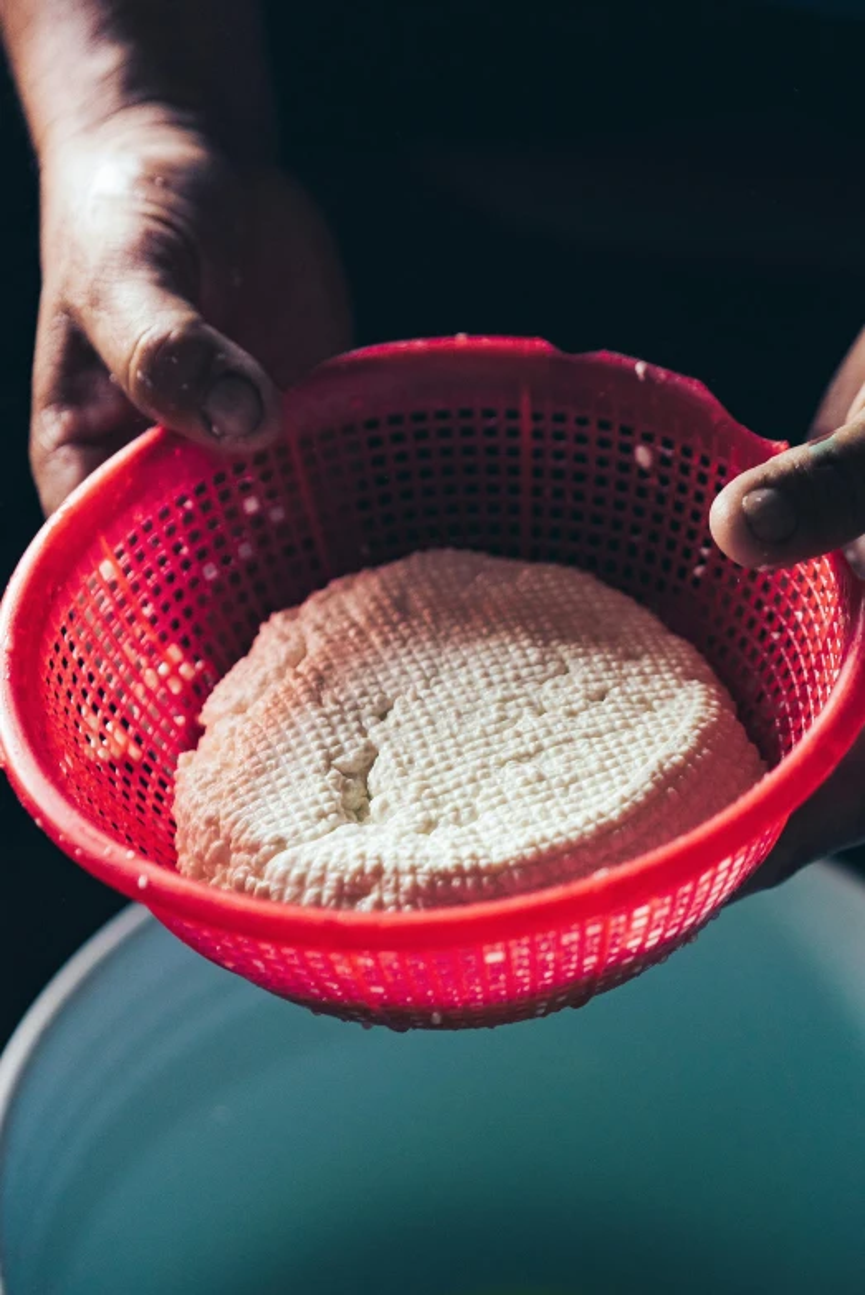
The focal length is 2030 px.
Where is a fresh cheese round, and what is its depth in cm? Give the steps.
Pixel: (454, 740)
Edge pixels: (181, 779), (731, 705)
Size in the image = √((731 − 181)² + (779 − 705)²) = 555 px
Physical size ≈ 12.8 cm
Distance = focal length × physical size ÷ size in the image = 2030 × 12.8 ÷ 555 = 46.8 cm
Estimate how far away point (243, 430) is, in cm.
48.2
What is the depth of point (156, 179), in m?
0.546
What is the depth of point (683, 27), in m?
0.569
